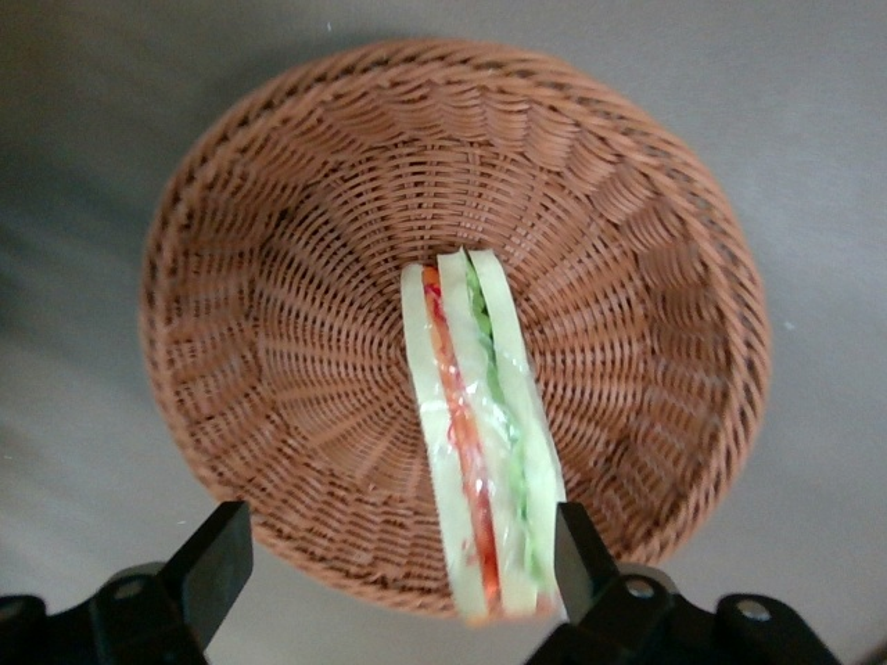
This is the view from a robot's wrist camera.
**Question:** Would the sandwich at pixel (496, 481) need to move right to be level horizontally with the gripper, the gripper staying put? Reply YES or NO.
**Answer:** NO

**Question:** Is the basket at pixel (380, 158) to the right of the fingers? Reply YES or NO.
**Answer:** NO

**Question:** Would the fingertips overshoot the level of the sandwich at pixel (496, 481) were the gripper moved 2 cm forward along its axis? Reply YES or NO.
**Answer:** NO

**Question:** To be placed on the sandwich at pixel (496, 481), does the basket at pixel (380, 158) have to go down or up in the frame?
**Answer:** down

